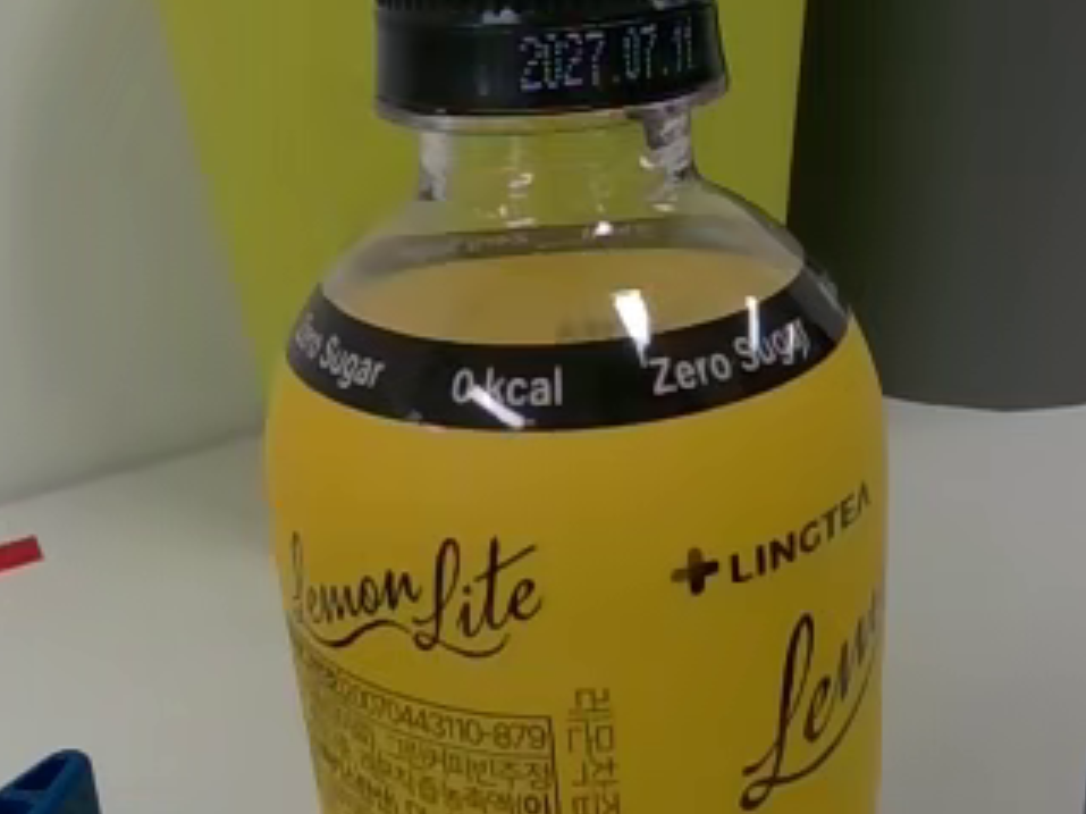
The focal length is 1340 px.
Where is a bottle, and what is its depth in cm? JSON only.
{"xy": [580, 764], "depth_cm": 11.7}
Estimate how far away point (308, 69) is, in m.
0.325
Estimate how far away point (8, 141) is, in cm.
43.2
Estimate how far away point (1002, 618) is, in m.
0.369
